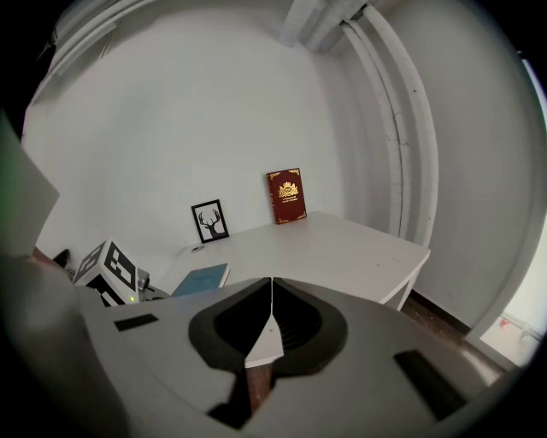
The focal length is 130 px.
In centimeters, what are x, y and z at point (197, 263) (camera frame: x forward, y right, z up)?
(44.5, -29.4, -18.2)

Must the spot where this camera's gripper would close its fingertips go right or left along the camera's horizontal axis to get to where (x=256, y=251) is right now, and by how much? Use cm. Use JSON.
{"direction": "left", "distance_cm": 5.5}

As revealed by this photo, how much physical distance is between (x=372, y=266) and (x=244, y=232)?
22.98 inches

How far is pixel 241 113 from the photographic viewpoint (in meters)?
0.576

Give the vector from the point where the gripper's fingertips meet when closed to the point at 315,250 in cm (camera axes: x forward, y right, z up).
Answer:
(28.3, 14.0, -5.4)

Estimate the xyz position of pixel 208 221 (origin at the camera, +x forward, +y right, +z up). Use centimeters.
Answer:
(63.2, -34.1, -2.6)

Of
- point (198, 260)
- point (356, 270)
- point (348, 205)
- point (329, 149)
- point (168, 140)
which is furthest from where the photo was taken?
point (348, 205)

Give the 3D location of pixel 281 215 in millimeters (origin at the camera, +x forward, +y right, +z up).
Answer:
(682, 42, 6)

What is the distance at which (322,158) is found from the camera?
2.394 feet

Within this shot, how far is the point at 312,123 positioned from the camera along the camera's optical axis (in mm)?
674

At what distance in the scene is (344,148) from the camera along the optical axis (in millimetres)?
751

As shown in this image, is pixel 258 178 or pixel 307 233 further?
pixel 258 178

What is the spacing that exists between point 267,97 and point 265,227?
0.743 meters

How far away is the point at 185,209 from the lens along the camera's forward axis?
0.605 meters

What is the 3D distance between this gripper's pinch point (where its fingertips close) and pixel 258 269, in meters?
0.274

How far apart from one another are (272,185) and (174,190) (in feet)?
1.687

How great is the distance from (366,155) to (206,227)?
1186 mm

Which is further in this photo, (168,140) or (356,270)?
(168,140)

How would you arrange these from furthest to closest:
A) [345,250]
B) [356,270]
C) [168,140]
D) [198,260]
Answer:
[168,140] → [198,260] → [345,250] → [356,270]

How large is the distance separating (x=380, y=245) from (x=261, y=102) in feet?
2.843

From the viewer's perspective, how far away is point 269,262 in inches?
15.03

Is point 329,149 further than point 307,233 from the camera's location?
Yes

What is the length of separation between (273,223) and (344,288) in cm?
53.1

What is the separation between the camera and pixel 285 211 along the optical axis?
68.3cm

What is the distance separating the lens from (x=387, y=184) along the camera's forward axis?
0.705 metres

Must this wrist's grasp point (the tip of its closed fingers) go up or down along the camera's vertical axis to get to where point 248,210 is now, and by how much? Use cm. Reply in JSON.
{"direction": "up", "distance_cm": 8.2}

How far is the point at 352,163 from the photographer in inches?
30.92
